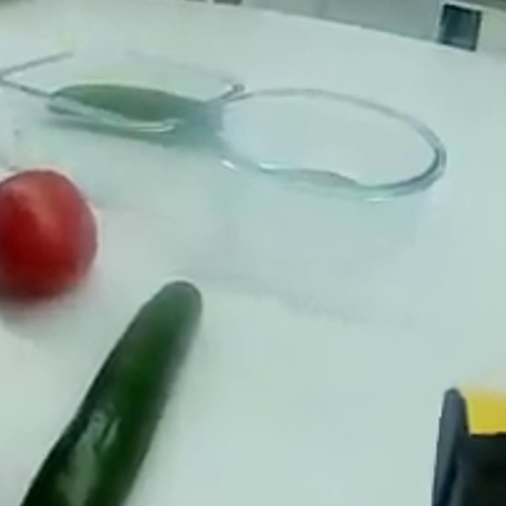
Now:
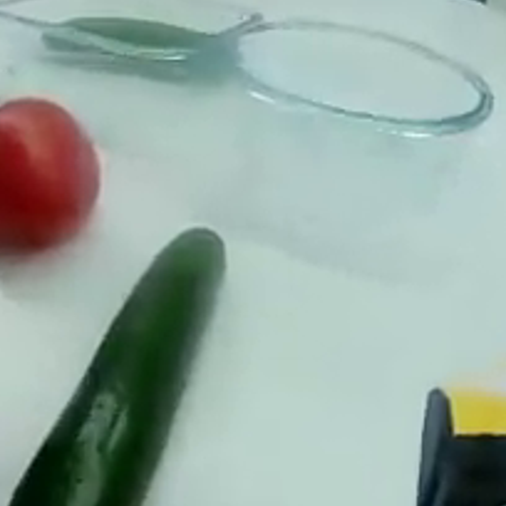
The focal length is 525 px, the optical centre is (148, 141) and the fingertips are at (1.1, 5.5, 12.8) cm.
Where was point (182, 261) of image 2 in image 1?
[163, 312]
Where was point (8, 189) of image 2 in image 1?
[20, 250]
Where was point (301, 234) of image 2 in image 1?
[274, 284]
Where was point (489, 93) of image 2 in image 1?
[444, 153]
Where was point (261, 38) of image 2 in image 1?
[244, 106]
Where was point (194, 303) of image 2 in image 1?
[173, 347]
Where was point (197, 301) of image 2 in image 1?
[176, 345]
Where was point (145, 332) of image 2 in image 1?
[133, 367]
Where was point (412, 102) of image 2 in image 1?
[375, 165]
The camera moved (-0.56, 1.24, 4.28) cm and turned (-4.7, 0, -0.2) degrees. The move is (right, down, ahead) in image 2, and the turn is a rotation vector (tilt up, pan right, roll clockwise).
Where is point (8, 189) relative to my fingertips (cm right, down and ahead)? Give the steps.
Match in image 1: (20, 250)
Lens distortion: too large to triangulate
Depth by eye: about 21.1 cm
Right of the camera: about -5.8 cm
Down from the camera: about 2.0 cm
From the fingertips = (right, down, depth) - fingertips = (-5.8, 2.0, 21.1) - (1.1, 5.5, 12.8) = (-6.9, -3.5, 8.3) cm
Is that point where the fingertips would close? no
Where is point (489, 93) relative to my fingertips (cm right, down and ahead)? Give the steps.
Match in image 1: (444, 153)
Lens distortion: too large to triangulate
Depth by eye: about 25.5 cm
Right of the camera: about 19.6 cm
Down from the camera: about -2.8 cm
From the fingertips = (right, down, depth) - fingertips = (19.6, -2.8, 25.5) - (1.1, 5.5, 12.8) = (18.5, -8.3, 12.7) cm
Is that point where the fingertips would close? no
